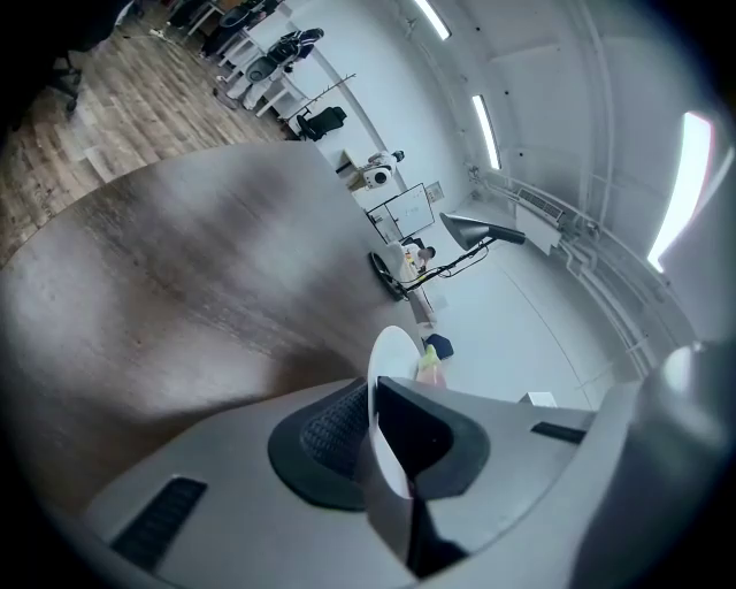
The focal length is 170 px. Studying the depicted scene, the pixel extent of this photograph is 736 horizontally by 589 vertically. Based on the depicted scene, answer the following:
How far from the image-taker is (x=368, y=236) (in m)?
0.680

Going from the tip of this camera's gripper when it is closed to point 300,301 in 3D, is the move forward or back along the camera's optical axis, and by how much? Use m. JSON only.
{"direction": "forward", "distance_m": 0.078}

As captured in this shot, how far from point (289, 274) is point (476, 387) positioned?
244.8 centimetres

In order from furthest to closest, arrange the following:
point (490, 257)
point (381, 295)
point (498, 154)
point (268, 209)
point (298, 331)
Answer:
point (490, 257)
point (498, 154)
point (381, 295)
point (268, 209)
point (298, 331)

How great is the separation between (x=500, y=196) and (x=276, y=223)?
14.020 feet

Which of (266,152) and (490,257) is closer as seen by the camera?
(266,152)

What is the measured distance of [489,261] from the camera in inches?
107.37

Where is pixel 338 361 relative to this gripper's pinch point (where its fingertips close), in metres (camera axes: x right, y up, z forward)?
(-0.046, -0.029, 0.090)

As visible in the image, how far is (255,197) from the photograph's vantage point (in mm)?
182

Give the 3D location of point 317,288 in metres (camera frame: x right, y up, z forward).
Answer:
(-0.070, 0.007, 0.230)

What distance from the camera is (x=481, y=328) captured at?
2.201 metres

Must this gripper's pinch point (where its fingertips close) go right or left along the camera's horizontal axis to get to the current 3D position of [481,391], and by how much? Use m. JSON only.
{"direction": "right", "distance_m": 1.341}

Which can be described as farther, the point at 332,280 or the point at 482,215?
the point at 482,215

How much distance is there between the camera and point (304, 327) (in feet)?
0.576

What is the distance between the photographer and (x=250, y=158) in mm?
194

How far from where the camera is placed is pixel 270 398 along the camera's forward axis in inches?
4.25

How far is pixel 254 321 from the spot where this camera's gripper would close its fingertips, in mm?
108

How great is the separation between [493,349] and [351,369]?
97.83 inches

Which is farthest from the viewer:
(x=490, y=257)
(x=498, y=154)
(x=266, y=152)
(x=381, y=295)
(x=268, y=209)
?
(x=490, y=257)

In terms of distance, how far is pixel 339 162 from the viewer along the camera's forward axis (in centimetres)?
304.7

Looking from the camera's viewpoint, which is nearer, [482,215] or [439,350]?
[439,350]

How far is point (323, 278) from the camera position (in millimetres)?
254

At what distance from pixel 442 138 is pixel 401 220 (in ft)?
6.615

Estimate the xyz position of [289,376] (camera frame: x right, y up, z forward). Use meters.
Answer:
(-0.069, -0.071, 0.132)

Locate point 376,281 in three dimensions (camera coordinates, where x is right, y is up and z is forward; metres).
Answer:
(0.018, 0.034, 0.501)

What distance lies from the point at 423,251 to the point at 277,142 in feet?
9.506

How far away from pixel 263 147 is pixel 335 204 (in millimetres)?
259
